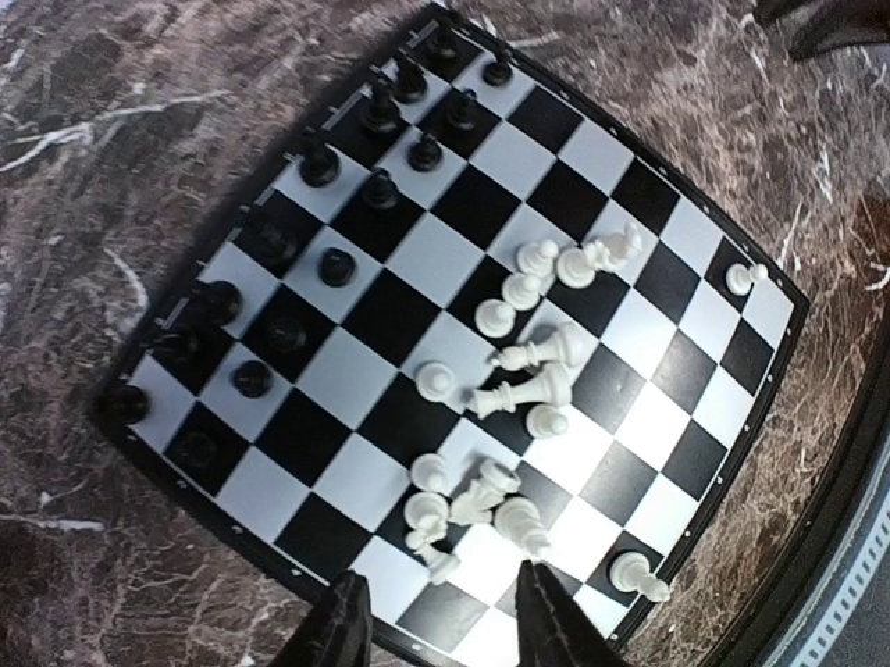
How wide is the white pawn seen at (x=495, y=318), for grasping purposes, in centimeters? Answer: About 1.7 centimeters.
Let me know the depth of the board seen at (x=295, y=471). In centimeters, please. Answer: About 18.9 centimeters.
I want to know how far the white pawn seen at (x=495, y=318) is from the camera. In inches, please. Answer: About 7.7 inches.
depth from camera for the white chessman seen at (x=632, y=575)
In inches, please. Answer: About 7.3 inches.
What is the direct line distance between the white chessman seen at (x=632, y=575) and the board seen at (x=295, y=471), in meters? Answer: About 0.157 meters.
